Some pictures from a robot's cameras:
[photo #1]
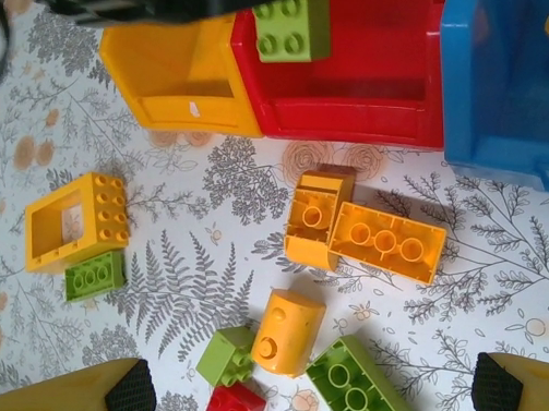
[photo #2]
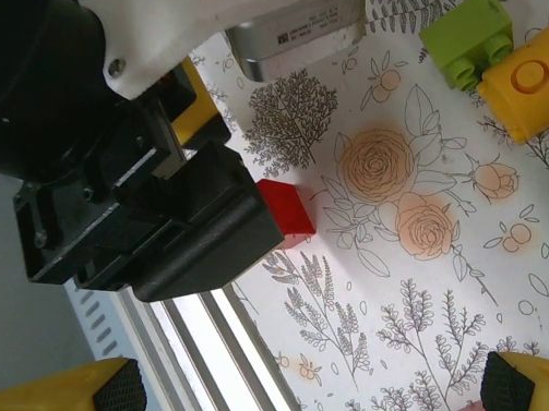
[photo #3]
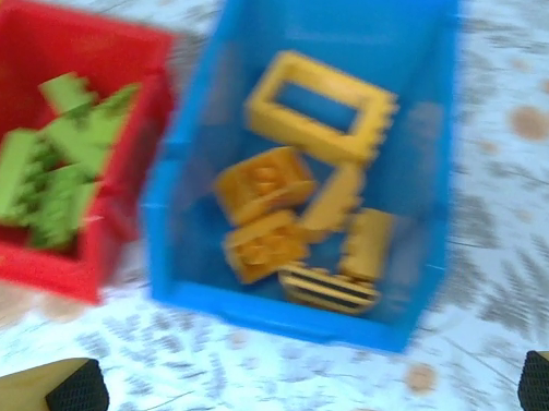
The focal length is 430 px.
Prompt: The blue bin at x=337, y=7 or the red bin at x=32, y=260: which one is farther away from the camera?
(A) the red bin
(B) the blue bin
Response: (B)

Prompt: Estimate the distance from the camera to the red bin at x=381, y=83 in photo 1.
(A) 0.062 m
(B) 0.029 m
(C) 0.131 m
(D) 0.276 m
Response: (D)

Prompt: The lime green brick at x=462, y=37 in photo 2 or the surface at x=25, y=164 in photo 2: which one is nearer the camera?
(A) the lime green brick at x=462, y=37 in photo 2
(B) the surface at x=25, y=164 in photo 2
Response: (B)

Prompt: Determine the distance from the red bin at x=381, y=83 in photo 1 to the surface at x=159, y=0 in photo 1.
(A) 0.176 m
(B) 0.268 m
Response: (A)

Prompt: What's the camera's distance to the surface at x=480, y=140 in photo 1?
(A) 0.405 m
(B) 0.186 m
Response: (B)

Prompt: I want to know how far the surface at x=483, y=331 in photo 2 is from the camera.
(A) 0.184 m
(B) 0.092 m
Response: (A)

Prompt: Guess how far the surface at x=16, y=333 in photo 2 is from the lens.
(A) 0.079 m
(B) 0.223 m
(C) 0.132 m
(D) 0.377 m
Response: (D)

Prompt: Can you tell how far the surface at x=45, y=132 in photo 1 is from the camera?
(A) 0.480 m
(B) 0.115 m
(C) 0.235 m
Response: (A)

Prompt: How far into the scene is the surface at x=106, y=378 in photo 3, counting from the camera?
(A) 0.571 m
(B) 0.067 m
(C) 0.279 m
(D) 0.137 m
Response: (C)

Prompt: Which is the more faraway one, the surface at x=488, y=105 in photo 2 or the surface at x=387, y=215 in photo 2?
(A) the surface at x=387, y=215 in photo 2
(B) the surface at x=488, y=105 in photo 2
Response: (A)

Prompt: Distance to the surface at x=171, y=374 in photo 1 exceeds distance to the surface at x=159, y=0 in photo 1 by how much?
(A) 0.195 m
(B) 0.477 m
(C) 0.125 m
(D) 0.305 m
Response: (A)

